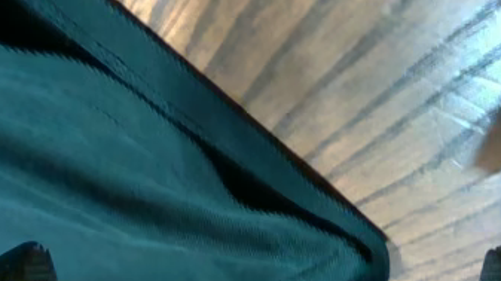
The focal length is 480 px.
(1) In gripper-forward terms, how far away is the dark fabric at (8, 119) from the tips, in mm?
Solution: 65
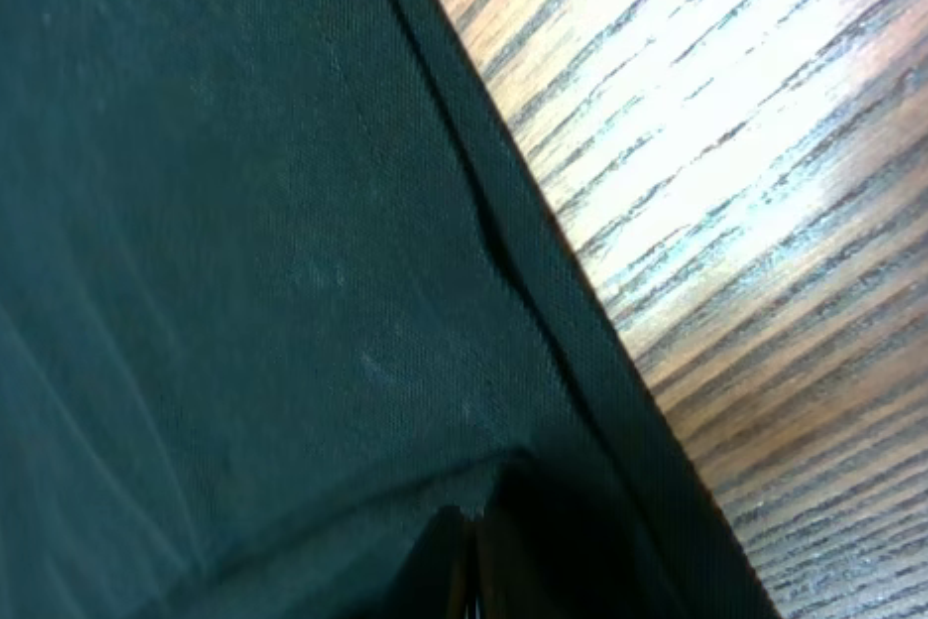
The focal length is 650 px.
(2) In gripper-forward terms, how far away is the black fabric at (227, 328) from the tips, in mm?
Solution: 62
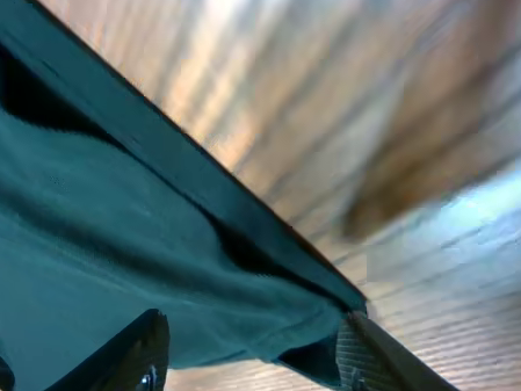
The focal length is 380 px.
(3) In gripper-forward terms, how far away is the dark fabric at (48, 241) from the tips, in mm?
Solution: 69
